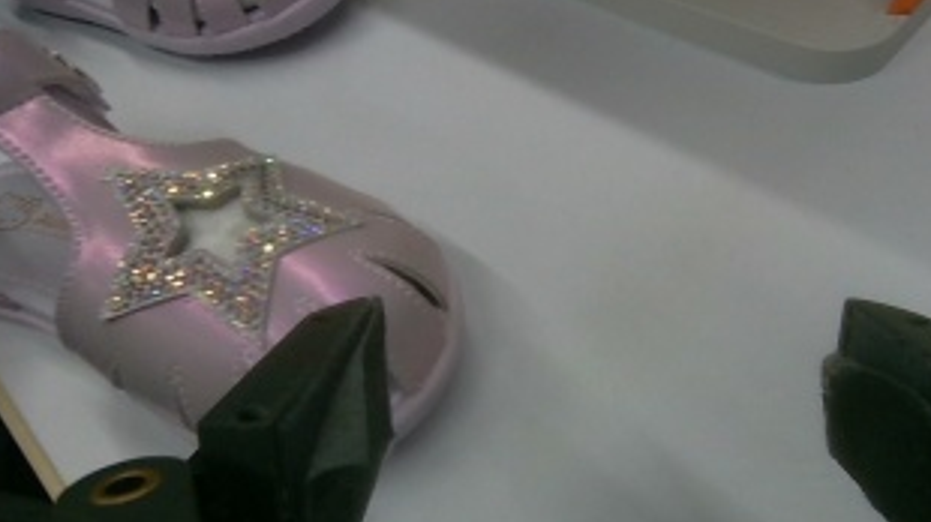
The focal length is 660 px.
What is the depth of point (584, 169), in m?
0.201
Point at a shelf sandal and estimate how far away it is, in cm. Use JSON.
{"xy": [157, 250], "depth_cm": 13.0}
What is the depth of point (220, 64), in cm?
25.6
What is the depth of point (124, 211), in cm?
13.2
